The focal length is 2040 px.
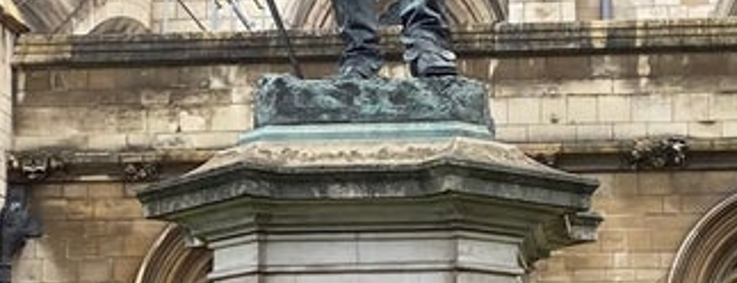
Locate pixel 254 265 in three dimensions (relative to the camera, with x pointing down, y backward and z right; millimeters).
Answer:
(529, -8696, -484)

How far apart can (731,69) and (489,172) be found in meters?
9.20

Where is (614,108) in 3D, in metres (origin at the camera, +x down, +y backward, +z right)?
(-0.28, -17.29, 2.10)

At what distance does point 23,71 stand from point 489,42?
4124 mm

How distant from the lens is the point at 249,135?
29.5ft

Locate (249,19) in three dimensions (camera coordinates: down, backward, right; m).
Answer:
(-1.55, -26.07, -1.50)

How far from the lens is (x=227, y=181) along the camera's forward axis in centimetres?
854

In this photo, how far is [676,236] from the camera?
1701 cm

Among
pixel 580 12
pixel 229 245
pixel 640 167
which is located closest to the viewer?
pixel 229 245

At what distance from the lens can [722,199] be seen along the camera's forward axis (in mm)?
17026

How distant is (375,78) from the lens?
360 inches

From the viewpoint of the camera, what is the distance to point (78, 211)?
1778 centimetres

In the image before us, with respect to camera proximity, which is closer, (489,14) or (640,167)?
(640,167)

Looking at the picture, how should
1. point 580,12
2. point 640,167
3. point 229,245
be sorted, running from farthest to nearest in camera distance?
point 580,12, point 640,167, point 229,245

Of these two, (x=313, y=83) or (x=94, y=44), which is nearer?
(x=313, y=83)

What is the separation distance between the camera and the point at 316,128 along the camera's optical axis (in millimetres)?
8928

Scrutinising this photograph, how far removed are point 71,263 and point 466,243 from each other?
9545mm

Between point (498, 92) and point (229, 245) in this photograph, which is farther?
point (498, 92)

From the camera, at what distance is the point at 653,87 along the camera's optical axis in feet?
56.7

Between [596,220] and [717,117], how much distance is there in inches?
312

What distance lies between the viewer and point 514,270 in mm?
8774

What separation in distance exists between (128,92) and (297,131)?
916cm

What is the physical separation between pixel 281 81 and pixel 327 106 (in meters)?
0.24
